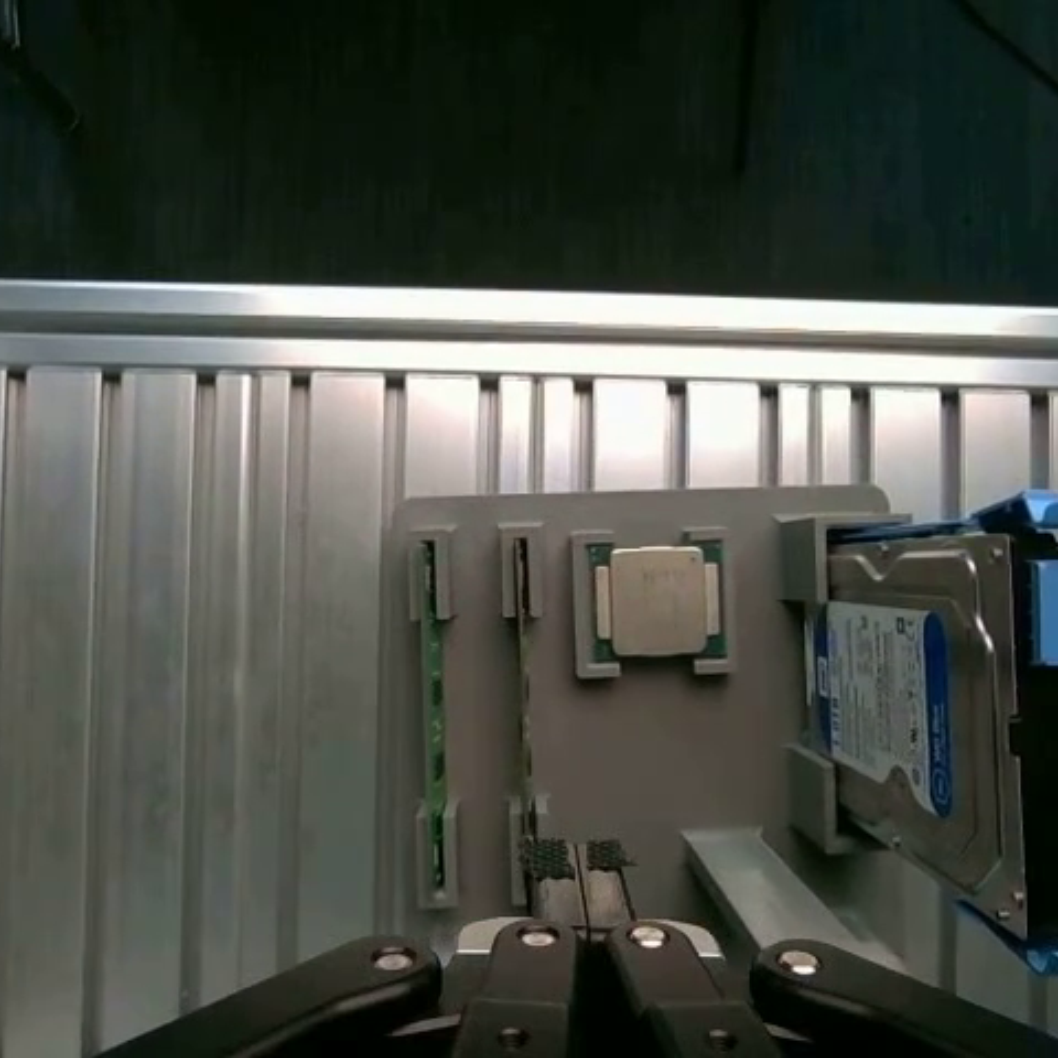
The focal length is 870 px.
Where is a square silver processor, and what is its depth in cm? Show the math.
Location: (657, 583)
Endpoints: (657, 547), (661, 655)
Size in the image = √((661 − 657)² + (655 − 547)²) = 108 px
True size ≈ 4.3 cm
Depth = focal length × true size / size in the image = 870 × 4.3 / 108 = 34.6 cm
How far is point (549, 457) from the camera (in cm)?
37.0
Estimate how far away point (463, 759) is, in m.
0.354
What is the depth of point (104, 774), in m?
0.359
